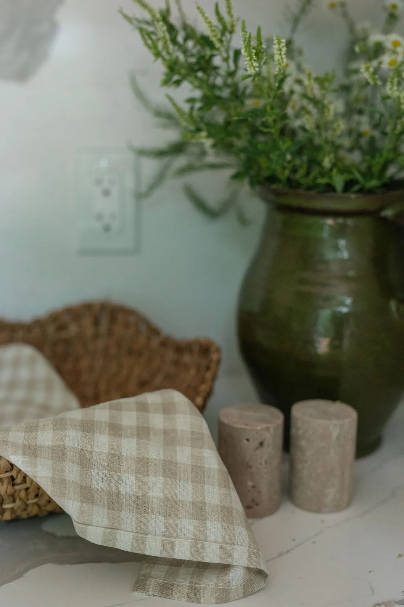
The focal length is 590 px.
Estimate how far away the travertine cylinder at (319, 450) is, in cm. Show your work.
Endpoints: (324, 399), (322, 513)
Actual span ~ 12.0 cm
Span in pixels = sqrt((324 - 322)**2 + (513 - 399)**2) = 114 px
Depth = focal length * actual span / span in pixels = 590 * 12.0 / 114 = 62.1 cm
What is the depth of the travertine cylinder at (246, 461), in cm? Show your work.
Endpoints: (250, 404), (250, 518)
Actual span ~ 11.9 cm
Span in pixels = 518 - 404 = 114 px
Depth = focal length * actual span / span in pixels = 590 * 11.9 / 114 = 61.6 cm
